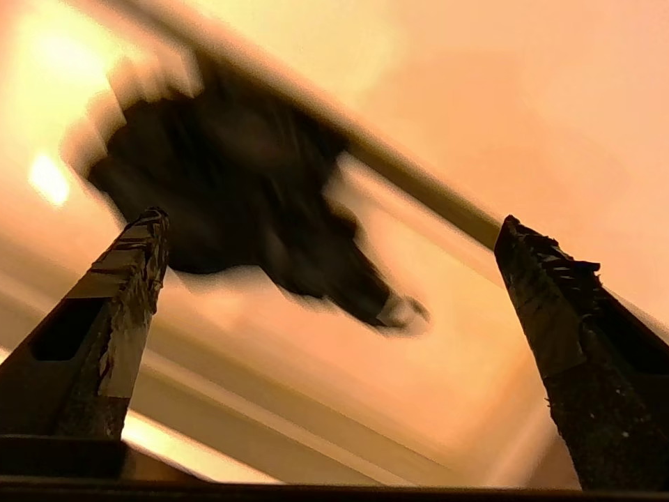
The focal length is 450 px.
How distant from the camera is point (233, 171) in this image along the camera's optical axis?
0.939ft

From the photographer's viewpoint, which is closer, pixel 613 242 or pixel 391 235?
pixel 613 242

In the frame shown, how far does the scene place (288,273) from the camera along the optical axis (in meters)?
0.322

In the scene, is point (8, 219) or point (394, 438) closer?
point (8, 219)

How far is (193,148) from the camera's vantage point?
283 millimetres

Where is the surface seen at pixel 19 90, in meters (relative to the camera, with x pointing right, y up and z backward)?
(-0.227, 0.115, -0.303)

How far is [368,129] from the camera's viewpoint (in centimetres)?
23.6

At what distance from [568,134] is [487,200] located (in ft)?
0.206

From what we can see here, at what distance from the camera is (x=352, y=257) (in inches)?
13.69

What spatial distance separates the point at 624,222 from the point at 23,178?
0.406m

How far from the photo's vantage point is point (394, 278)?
1.281 ft

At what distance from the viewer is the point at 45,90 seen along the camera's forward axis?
0.307 m

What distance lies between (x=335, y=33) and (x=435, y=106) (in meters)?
0.065

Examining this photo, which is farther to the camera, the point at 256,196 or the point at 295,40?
the point at 256,196

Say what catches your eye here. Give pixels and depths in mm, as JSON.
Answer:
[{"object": "umbrella", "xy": [236, 180], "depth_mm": 290}]

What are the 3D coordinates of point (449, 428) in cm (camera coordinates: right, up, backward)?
(10.6, -16.5, -42.5)

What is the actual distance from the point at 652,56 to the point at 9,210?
43.8cm

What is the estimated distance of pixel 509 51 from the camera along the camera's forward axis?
253 millimetres
